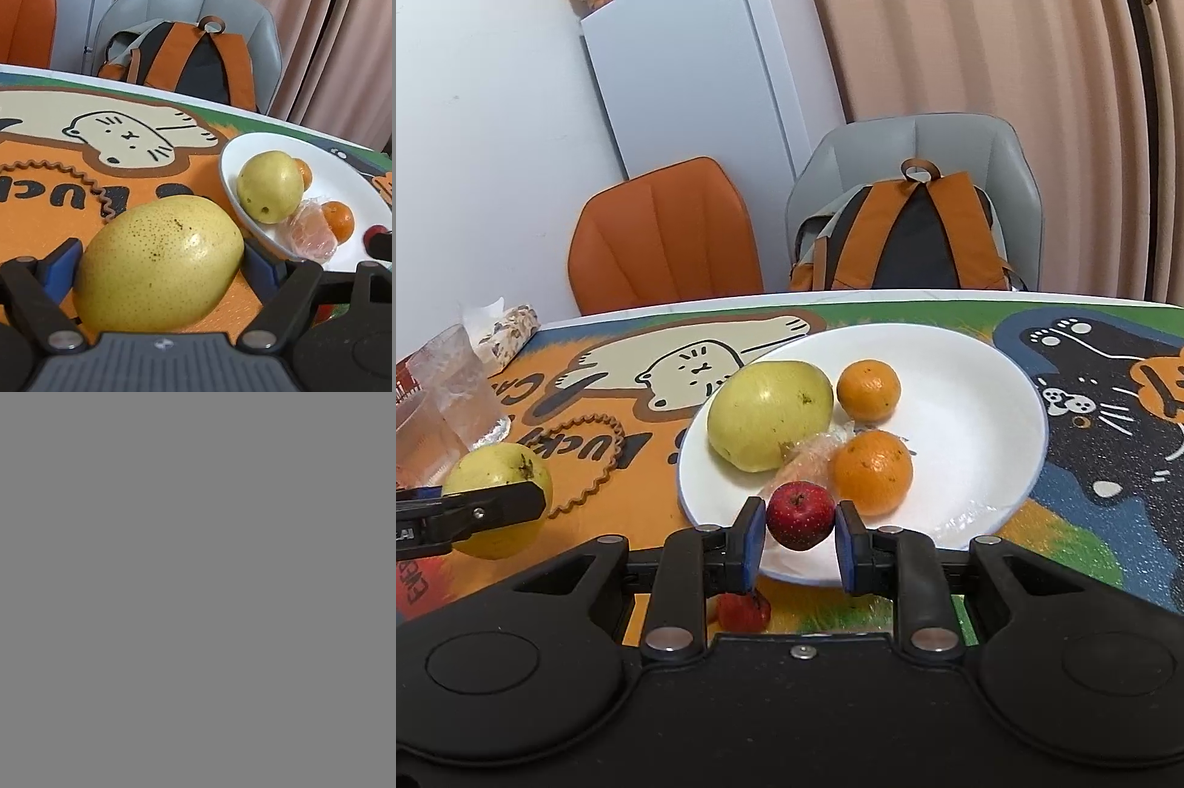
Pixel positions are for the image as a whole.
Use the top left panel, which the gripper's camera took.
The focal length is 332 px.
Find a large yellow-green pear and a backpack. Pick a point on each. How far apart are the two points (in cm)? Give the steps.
Large yellow-green pear: pixel (159, 264), depth ≈ 11.2 cm
Backpack: pixel (188, 59), depth ≈ 71.3 cm
Offset across the image ≈ 27.5 cm
Depth offset = 71.3 − 11.2 = 60.1 cm
Straight-line distance = √(offset across the image² + depth offset²) = √(27.5² + 60.1²) = 66.1 cm
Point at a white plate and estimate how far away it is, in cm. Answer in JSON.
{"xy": [335, 170], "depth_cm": 35.6}
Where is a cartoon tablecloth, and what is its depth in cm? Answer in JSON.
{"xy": [10, 206], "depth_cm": 24.4}
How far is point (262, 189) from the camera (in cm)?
25.7
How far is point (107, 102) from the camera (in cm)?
42.5
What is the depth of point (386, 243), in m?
0.165
